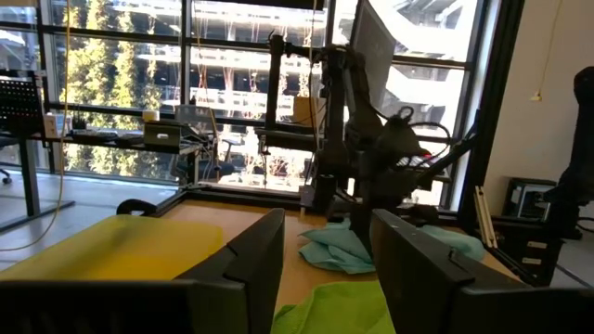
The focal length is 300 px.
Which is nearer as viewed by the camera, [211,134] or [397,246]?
[397,246]

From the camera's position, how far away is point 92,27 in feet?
11.042

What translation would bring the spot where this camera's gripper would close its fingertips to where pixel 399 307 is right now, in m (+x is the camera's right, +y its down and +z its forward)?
(0.016, 0.017, -0.031)

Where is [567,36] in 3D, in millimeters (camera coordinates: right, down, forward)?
(2320, -1155, 2575)

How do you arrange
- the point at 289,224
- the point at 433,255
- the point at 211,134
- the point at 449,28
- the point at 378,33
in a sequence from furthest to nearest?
the point at 449,28 > the point at 211,134 > the point at 378,33 > the point at 289,224 > the point at 433,255

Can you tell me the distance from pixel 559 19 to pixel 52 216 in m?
4.817

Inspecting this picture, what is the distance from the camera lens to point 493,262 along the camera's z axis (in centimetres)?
59.3

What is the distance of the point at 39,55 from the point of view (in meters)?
3.509

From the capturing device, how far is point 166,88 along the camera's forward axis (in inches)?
135.76

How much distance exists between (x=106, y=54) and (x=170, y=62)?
75.9 centimetres

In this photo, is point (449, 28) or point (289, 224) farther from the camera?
point (449, 28)

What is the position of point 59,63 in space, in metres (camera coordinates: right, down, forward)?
(-2.841, -1.262, 3.518)

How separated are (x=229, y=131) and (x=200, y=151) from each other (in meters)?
1.172

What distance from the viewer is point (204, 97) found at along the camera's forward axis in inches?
135.99

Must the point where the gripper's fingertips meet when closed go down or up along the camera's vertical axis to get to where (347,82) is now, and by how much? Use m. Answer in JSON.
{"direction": "up", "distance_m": 0.211}

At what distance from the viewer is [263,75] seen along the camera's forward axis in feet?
11.087

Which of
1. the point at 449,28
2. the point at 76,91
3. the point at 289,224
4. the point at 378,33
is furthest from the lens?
the point at 76,91

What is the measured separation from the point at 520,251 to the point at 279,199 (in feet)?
2.090

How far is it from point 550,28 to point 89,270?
11.656ft

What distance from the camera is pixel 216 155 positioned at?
2791 millimetres

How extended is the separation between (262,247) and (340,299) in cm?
37.8

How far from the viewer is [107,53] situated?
3.410 m

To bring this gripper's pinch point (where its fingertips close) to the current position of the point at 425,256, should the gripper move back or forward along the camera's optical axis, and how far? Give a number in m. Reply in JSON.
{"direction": "back", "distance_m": 0.042}

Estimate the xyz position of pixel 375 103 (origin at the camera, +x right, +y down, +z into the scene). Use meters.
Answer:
(0.321, -0.281, 1.267)

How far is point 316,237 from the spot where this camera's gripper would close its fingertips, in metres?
0.464

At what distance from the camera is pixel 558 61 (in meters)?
2.617

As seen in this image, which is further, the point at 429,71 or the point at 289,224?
the point at 429,71
